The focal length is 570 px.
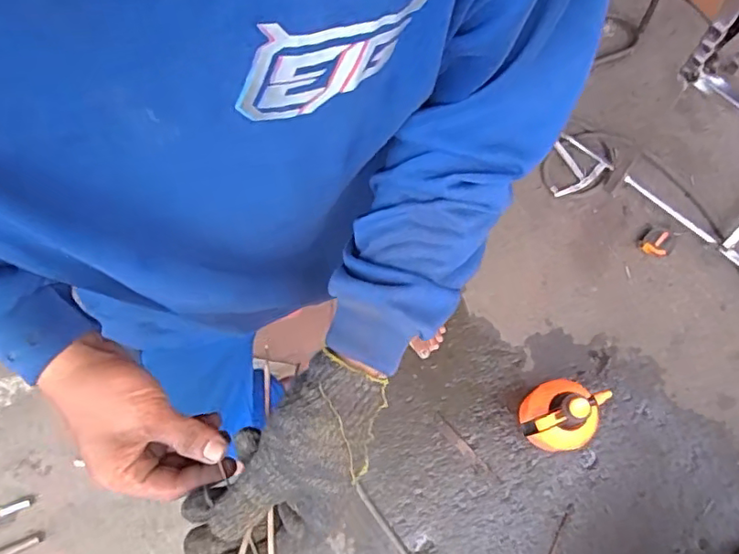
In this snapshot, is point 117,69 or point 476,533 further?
point 476,533

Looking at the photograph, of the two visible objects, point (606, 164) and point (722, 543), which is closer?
point (722, 543)

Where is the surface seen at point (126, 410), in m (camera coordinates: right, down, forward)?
(-0.150, 0.083, 0.363)

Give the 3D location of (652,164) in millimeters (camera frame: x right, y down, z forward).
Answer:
(686, -274, 1337)

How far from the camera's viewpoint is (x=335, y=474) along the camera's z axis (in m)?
0.36

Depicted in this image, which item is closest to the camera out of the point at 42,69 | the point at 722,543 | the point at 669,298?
the point at 42,69

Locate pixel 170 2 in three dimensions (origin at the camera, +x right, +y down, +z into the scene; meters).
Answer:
(-0.067, -0.093, 0.196)

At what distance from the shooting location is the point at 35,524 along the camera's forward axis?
1.28 metres

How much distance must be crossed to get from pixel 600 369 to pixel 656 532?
0.34 metres

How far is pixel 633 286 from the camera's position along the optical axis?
128.8 cm

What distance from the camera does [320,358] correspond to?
1.259 ft

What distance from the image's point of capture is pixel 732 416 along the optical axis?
1171 millimetres

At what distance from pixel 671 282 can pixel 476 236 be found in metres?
1.09

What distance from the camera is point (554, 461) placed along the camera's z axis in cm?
118.7

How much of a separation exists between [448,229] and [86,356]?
245 millimetres

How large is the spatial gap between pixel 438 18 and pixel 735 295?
1.28 m

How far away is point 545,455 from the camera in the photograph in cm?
119.2

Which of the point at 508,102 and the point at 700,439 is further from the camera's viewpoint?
the point at 700,439

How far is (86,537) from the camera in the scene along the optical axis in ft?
4.15

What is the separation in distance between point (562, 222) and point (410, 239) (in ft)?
3.53

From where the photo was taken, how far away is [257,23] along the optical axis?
0.679ft

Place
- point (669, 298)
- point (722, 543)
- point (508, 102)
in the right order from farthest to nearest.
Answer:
point (669, 298) > point (722, 543) > point (508, 102)

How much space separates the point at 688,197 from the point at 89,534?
154.8 cm
